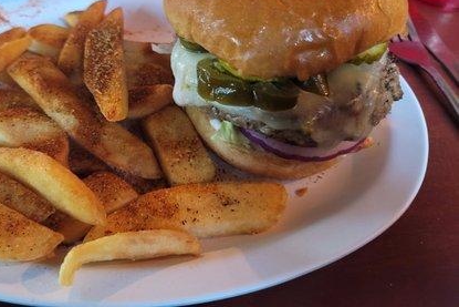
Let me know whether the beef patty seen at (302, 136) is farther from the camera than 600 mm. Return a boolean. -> false
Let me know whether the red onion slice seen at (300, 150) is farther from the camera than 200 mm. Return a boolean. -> true
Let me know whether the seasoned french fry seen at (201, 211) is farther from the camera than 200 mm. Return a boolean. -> true
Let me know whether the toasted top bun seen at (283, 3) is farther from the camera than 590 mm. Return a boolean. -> false
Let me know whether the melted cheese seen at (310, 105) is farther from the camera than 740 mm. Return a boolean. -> false
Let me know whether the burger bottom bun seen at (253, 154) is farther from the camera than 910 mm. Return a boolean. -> false
